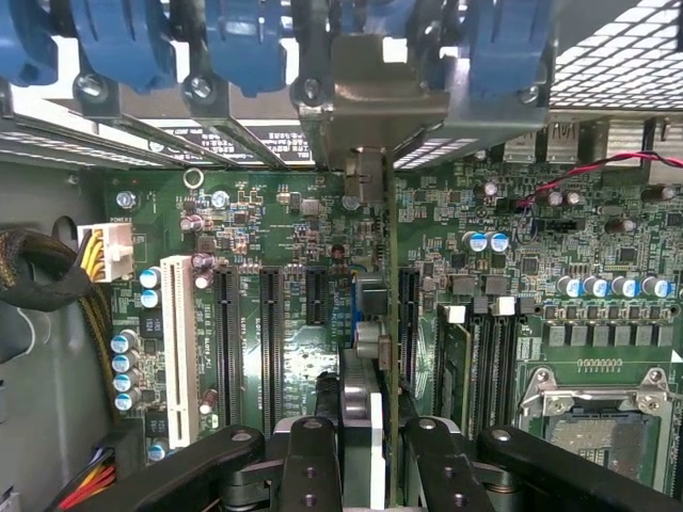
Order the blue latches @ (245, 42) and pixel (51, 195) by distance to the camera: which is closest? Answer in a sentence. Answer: Of the blue latches @ (245, 42) and pixel (51, 195), the camera is closer to the blue latches @ (245, 42).
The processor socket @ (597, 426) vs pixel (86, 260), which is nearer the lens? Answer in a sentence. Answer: The nearer to the camera, of the processor socket @ (597, 426) and pixel (86, 260), is pixel (86, 260).
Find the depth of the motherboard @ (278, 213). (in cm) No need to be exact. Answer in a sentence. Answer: From where the picture was taken, the motherboard @ (278, 213) is about 19 cm away.
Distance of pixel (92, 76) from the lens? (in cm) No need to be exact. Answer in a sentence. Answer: From the lens, pixel (92, 76) is about 8 cm away.
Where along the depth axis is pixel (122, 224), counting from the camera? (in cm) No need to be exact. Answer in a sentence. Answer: From the viewpoint of this photo, pixel (122, 224) is 18 cm away.
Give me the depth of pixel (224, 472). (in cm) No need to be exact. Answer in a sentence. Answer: From where the picture was taken, pixel (224, 472) is about 9 cm away.
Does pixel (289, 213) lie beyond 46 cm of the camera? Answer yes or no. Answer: No
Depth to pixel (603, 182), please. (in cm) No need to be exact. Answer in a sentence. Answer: Pixel (603, 182) lies at roughly 19 cm from the camera.
